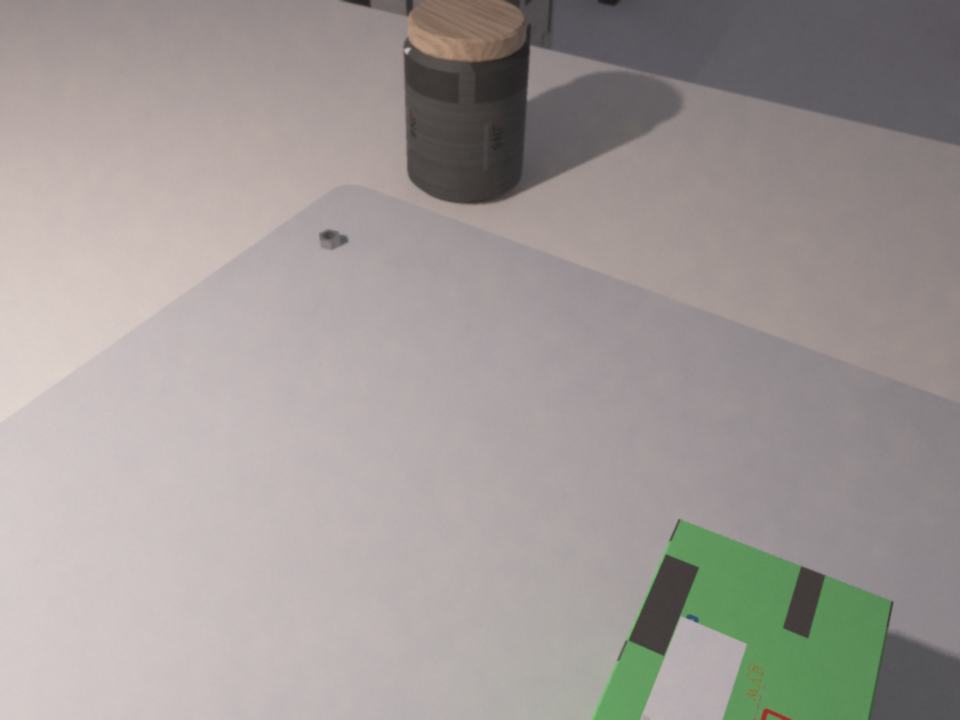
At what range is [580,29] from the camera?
2828 millimetres

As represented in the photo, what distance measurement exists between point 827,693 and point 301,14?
0.80 meters

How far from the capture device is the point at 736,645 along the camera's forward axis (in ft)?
0.98

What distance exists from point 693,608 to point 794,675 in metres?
0.04

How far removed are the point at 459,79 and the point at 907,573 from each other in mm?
380

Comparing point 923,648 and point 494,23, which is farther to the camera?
point 494,23

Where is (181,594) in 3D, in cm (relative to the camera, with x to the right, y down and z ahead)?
(-13.1, 10.3, 41.1)

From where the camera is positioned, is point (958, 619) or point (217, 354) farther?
point (217, 354)

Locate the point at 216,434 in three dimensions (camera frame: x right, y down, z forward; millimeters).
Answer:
(-136, 39, 483)

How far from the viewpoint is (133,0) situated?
0.92 meters

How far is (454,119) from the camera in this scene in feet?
1.99

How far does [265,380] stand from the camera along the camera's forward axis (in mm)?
514

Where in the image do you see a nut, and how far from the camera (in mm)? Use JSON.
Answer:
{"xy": [329, 239], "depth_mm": 605}

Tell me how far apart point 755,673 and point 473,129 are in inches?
16.34

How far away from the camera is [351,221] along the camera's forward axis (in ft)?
2.08

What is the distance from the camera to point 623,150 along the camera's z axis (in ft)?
2.35

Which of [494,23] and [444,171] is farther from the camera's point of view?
[444,171]

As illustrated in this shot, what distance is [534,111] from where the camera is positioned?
762mm
